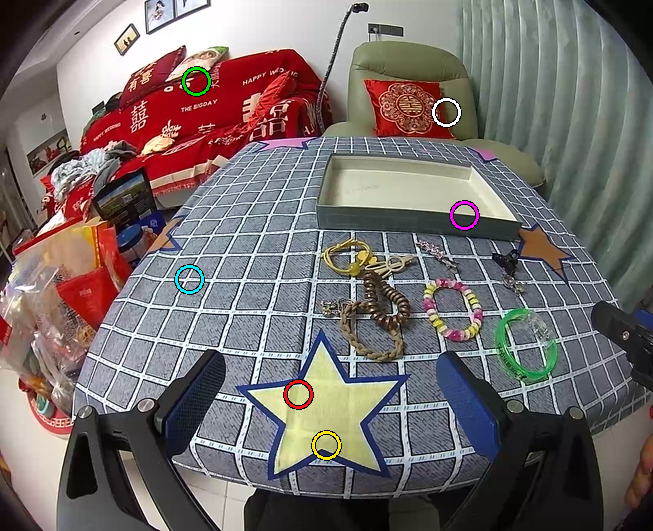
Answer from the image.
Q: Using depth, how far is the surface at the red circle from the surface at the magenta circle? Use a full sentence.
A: The direct distance between the surface at the red circle and the surface at the magenta circle works out to 277 mm.
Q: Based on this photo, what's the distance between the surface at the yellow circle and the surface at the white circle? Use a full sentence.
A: The distance separating the surface at the yellow circle and the surface at the white circle is roughly 1493 mm.
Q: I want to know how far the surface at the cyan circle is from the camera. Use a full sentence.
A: In this image, the depth of the surface at the cyan circle is roughly 272 mm.
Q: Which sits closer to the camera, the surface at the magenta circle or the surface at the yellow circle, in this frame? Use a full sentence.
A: Comparing the surface at the magenta circle with the surface at the yellow circle, the nearer to the camera is the surface at the yellow circle.
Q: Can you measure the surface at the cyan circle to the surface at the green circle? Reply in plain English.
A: Straight-line distance, the surface at the cyan circle to the surface at the green circle: 1879 mm.
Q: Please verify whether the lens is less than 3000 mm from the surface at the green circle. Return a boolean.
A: True
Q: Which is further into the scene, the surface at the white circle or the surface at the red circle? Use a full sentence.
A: Of the surface at the white circle and the surface at the red circle, the one farther from the camera is the surface at the white circle.
